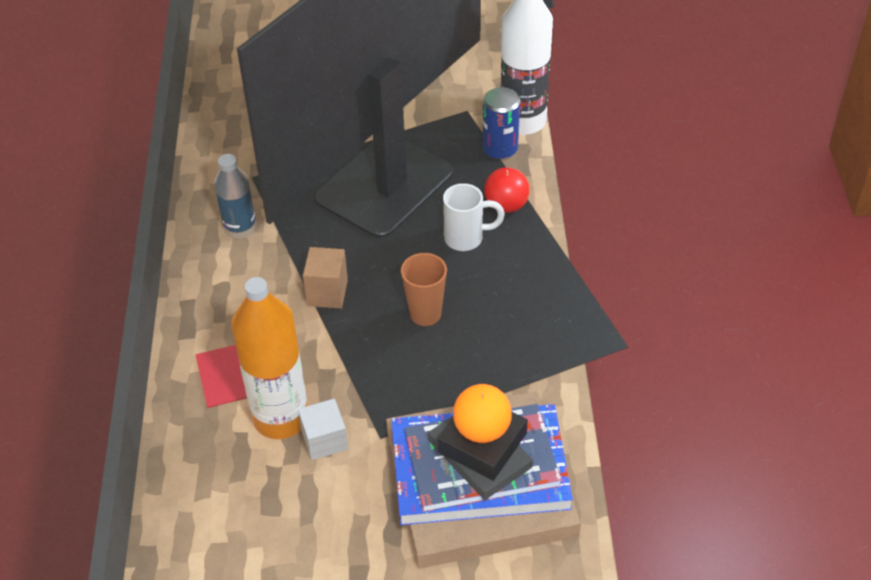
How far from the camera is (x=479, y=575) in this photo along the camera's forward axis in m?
1.84

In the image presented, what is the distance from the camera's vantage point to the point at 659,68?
11.401 ft

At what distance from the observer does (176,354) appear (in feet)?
6.92

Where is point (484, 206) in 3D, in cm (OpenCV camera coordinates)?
(8.2, -14.2, 220.1)

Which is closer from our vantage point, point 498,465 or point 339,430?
point 498,465

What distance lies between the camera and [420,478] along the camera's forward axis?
1.85m

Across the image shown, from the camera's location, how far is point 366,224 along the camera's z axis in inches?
89.60

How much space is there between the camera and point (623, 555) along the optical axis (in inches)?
99.73

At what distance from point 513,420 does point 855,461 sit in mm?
1122

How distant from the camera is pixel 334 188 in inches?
91.90

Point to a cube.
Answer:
(323, 429)

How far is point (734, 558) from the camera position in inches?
99.40

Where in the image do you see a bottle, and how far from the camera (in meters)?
(269, 362), 1.853 meters

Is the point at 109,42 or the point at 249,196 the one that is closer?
the point at 249,196

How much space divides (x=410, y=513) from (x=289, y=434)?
0.27 m

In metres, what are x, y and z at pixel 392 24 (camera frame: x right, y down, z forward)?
(-0.070, -0.432, 2.115)

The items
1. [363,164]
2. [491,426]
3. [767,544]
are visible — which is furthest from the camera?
[767,544]

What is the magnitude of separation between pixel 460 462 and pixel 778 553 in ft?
3.19

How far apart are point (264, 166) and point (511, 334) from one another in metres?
0.48
